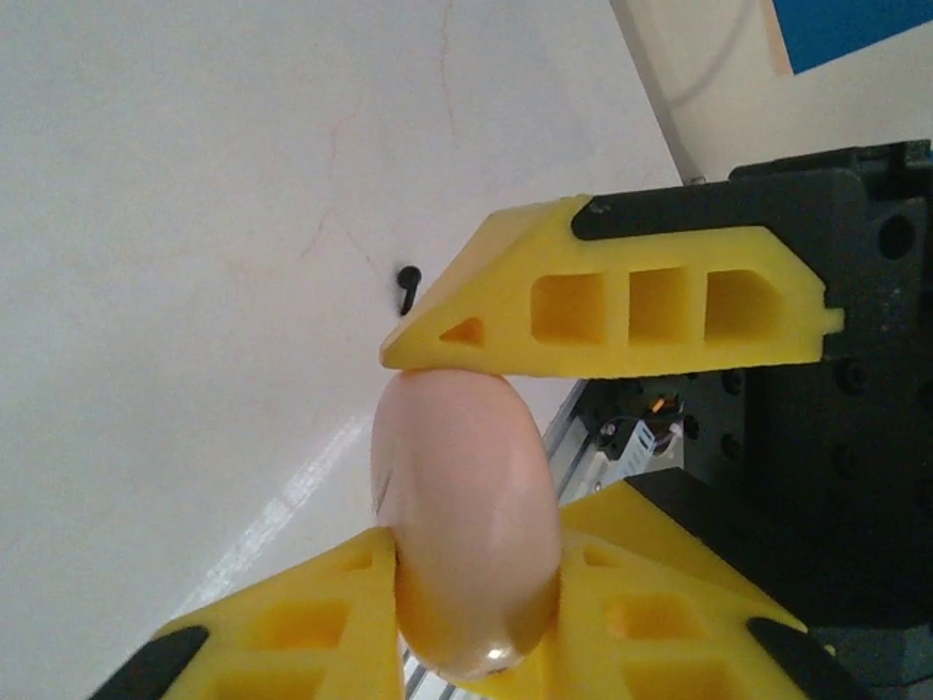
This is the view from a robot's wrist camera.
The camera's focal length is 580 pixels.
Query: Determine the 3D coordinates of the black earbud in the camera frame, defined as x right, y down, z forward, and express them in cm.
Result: (-3.7, -4.1, 35.9)
